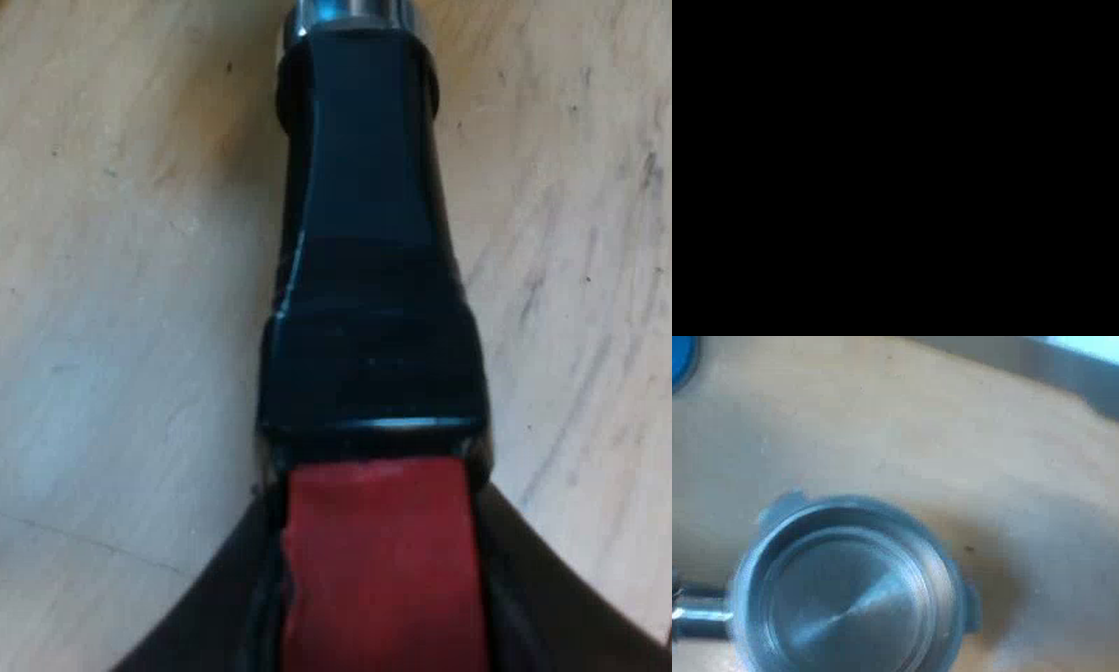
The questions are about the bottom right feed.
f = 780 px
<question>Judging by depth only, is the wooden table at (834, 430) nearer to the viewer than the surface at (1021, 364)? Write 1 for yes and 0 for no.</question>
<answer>0</answer>
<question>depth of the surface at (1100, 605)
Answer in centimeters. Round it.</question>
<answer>30 centimeters</answer>
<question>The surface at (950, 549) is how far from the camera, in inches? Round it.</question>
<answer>12 inches</answer>
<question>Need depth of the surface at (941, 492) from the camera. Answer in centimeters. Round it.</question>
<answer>32 centimeters</answer>
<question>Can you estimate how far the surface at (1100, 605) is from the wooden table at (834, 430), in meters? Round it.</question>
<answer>0.13 meters</answer>
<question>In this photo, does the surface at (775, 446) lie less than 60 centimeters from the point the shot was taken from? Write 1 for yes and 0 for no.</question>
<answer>1</answer>
